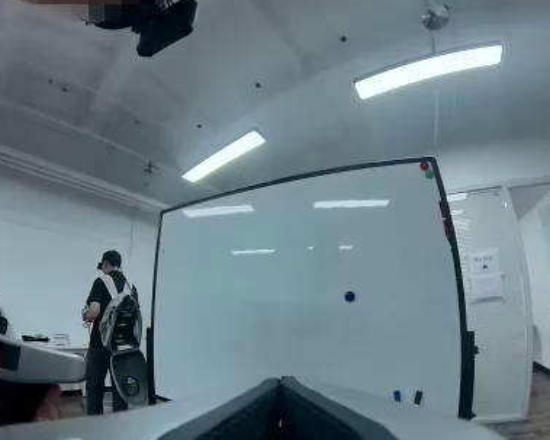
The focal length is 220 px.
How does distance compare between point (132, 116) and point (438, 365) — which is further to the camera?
point (132, 116)

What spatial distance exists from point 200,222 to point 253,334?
511 millimetres

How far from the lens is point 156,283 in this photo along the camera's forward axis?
2.947 feet

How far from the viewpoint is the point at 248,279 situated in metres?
0.736

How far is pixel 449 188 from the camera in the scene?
226.3 cm

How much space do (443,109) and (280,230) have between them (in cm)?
285.9

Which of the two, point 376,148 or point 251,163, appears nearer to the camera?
point 376,148

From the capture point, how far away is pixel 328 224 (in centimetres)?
70.7

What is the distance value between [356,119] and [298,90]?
2.802ft

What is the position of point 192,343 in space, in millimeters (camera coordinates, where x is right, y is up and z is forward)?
(-325, -461, 724)

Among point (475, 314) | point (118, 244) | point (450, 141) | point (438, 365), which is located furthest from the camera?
point (118, 244)

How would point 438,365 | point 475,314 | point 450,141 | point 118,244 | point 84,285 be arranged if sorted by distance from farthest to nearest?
point 118,244 → point 84,285 → point 450,141 → point 475,314 → point 438,365

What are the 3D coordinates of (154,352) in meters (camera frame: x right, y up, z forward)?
(-0.538, -0.553, 0.775)

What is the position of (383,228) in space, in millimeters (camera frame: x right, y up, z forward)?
(334, -18, 636)

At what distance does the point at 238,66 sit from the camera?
240.6cm

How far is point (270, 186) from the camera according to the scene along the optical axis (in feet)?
2.782

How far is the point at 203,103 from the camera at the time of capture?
2854 mm

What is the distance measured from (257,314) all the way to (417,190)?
0.661 m

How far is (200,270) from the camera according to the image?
0.826m

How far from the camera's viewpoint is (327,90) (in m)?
2.573

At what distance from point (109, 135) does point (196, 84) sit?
1.668 meters

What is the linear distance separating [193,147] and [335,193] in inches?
132.52

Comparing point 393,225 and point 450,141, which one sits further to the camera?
point 450,141
